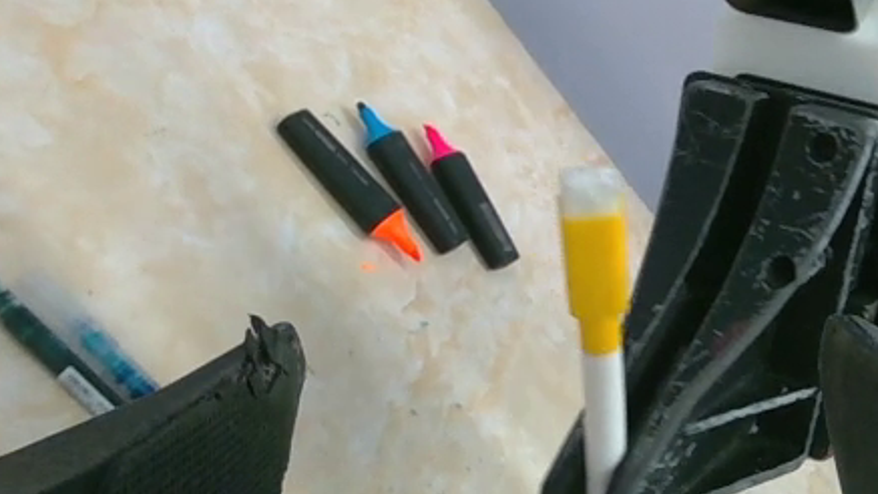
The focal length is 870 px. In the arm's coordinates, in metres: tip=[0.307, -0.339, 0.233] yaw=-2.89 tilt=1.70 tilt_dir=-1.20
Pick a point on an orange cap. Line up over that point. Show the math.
Orange cap: pixel (390, 233)
Spot straight below the gripper: below the picture
Offset right in the picture: about 0.050 m
Offset up in the picture: about 0.243 m
Picture right, in the arm's axes = (cos(yaw), sin(yaw)) = (cos(-2.89), sin(-2.89)) = (-0.969, -0.249)
Picture up, in the arm's axes = (-sin(yaw), cos(yaw)) = (0.249, -0.969)
Move = offset right * picture right + offset up * picture up = 0.050 * (-0.969, -0.249) + 0.243 * (0.249, -0.969) = (0.012, -0.248) m
Target = tip + move = (0.307, -0.339) + (0.012, -0.248) = (0.319, -0.587) m
Distance to move = sqrt(0.012^2 + (-0.248)^2) = 0.248 m
Lined up already (within 0.02 m)? 0.248 >= 0.02, so no
